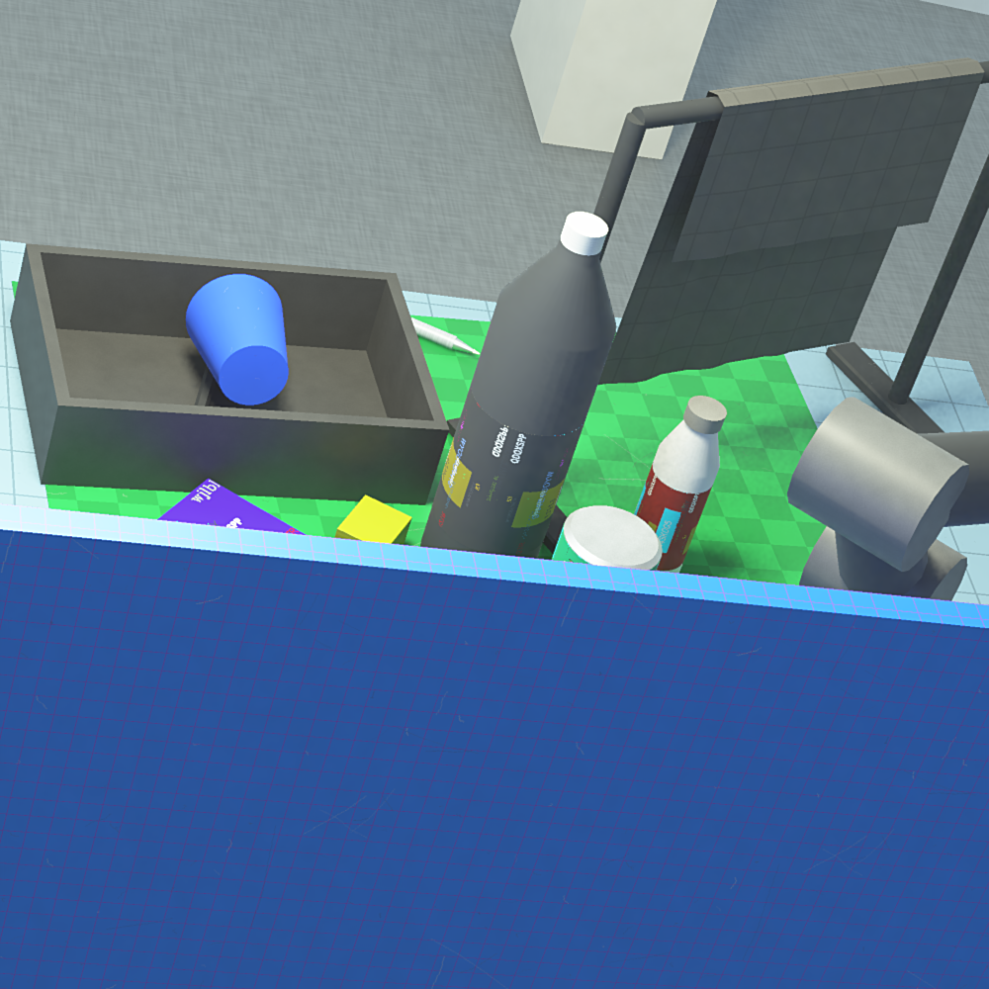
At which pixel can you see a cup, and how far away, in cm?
[240, 336], 244.4 cm

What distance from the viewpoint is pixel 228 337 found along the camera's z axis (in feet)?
8.032

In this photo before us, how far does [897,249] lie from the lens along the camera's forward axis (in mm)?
4356

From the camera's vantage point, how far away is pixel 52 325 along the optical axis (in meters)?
2.407

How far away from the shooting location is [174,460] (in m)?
2.393

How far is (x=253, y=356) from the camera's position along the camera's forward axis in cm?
244.2

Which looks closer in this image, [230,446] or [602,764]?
[602,764]

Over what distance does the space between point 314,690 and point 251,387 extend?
2.485 ft

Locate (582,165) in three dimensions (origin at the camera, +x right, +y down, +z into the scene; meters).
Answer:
(0.117, -0.441, 4.314)

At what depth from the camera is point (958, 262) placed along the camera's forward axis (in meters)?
2.649

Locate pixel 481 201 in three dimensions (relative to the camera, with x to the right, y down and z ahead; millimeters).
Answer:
(-17, -381, 4179)

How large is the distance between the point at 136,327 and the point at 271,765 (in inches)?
33.45

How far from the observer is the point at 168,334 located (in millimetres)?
2557

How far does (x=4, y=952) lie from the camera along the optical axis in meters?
1.822

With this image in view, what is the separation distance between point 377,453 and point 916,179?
48.2cm

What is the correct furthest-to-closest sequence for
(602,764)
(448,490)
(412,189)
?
(412,189) → (448,490) → (602,764)
